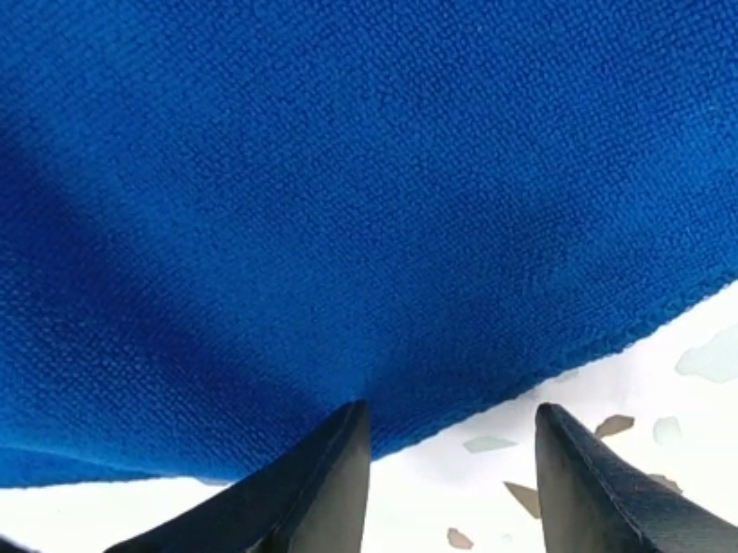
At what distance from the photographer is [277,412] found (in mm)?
152

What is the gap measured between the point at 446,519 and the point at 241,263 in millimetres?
88

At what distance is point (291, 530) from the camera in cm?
8.2

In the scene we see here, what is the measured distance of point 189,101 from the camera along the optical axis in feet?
0.40

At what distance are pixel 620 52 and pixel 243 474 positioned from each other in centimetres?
11.3

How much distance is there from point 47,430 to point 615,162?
11.5 cm

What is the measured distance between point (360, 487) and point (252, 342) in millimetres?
37

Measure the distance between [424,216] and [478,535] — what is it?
96 millimetres

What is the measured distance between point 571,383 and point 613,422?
0.63 inches

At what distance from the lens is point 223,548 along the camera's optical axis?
0.07 m

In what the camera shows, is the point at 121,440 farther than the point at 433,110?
Yes

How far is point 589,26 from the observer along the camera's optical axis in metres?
0.11

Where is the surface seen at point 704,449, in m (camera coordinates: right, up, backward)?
(0.079, -0.041, -0.157)

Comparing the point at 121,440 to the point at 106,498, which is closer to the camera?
the point at 121,440

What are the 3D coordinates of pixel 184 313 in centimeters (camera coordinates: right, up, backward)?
(-3.5, -0.7, -14.1)

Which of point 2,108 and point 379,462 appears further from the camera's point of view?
point 379,462

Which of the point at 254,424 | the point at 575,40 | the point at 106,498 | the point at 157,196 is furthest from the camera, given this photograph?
the point at 106,498

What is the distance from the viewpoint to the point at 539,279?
133 mm

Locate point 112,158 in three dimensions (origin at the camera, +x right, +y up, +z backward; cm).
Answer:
(-4.3, 1.9, -12.6)

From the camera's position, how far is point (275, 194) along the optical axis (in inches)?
5.09

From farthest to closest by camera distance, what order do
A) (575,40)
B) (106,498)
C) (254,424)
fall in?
1. (106,498)
2. (254,424)
3. (575,40)

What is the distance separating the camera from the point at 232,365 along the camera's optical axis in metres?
0.15

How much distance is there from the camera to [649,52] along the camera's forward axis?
109 millimetres
